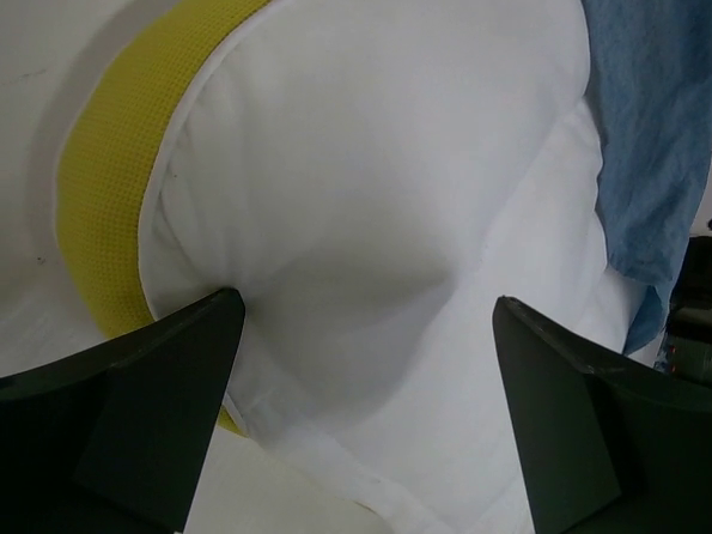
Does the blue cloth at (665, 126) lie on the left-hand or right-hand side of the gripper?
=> Right.
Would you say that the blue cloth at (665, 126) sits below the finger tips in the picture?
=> No.
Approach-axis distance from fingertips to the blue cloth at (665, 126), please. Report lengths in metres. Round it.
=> 0.15 m.
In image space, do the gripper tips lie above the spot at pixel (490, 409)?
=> Yes.
